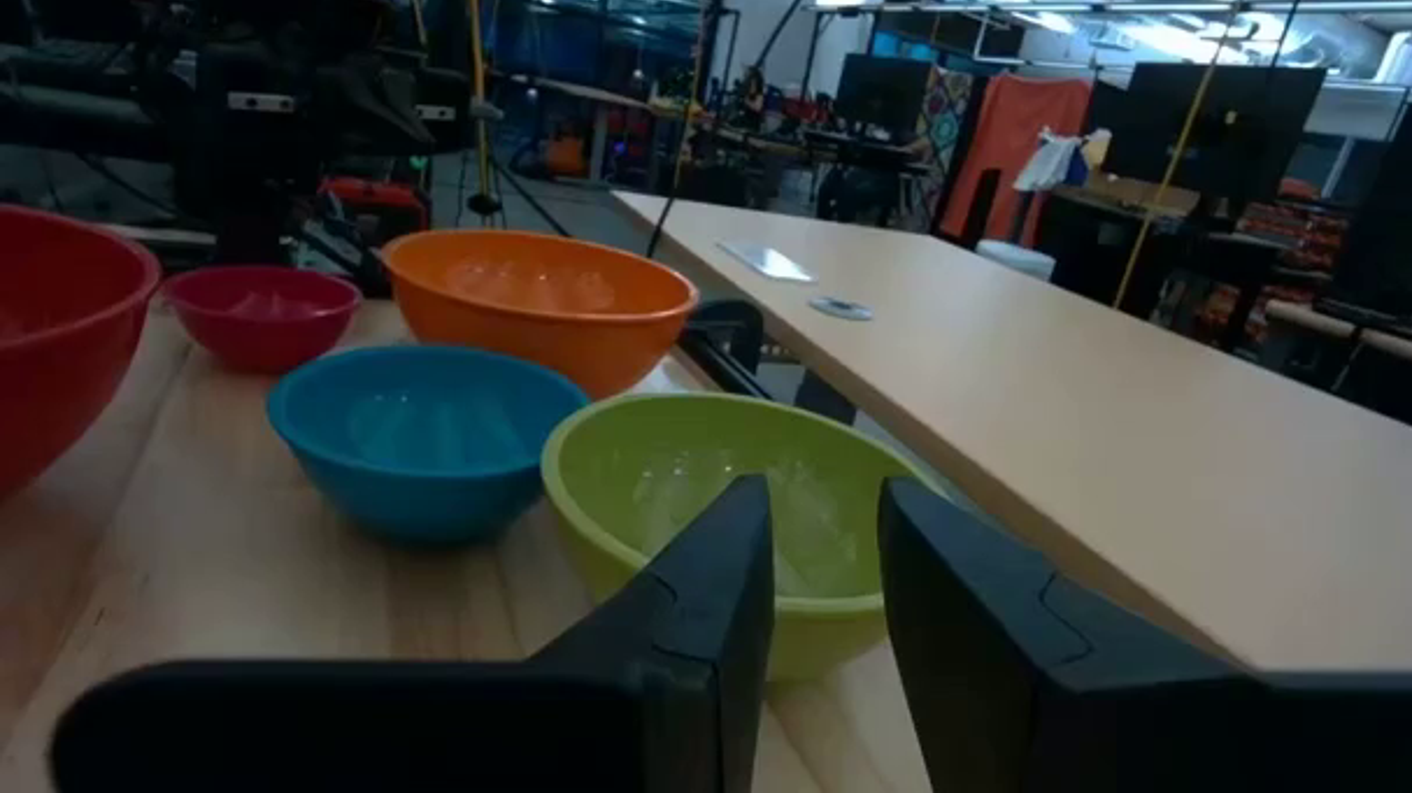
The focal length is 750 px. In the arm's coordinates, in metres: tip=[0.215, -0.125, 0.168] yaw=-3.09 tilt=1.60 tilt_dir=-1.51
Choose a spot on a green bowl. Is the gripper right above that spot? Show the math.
Green bowl: at (675, 468)
Where the gripper would land: below the picture
Offset right in the picture ≈ -0.021 m
Offset up in the picture ≈ 0.268 m
Picture right, in the arm's axes = (cos(yaw), sin(yaw)) = (cos(-3.09), sin(-3.09)) = (-0.999, -0.052)
Picture up, in the arm's axes = (-sin(yaw), cos(yaw)) = (0.052, -0.999)
Move = offset right * picture right + offset up * picture up = -0.021 * (-0.999, -0.052) + 0.268 * (0.052, -0.999) = (0.035, -0.267) m
New position = tip + move = (0.215, -0.125) + (0.035, -0.267) = (0.250, -0.392) m
Length of the move = sqrt(0.035^2 + (-0.267)^2) = 0.269 m
Lined up (within 0.02 m)? 0.269 >= 0.02, so no
